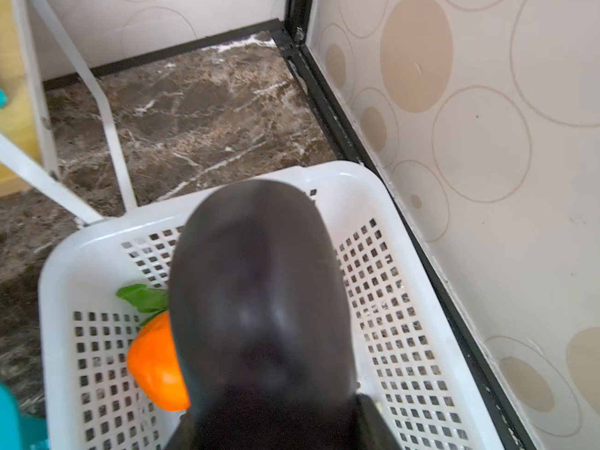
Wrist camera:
Estimate depth: pixel (168, 149). No need to be exact.
36cm
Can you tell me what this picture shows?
A dark eggplant is held over a white perforated plastic basket containing an orange item with a green leaf, on a brown marbled surface beside walls with a circle pattern.
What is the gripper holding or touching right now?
It appears to be holding a dark eggplant.
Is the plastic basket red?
No, the basket is white.
Relative to pixel (162, 347), how far back does pixel (242, 23) sit? No need to be exact.
25cm
Estimate how far from the lens the eggplant at (262, 321) is. No need to be exact.
7cm
What's the length of the vector from pixel (162, 347) to pixel (402, 346)? No need to be exact.
19cm
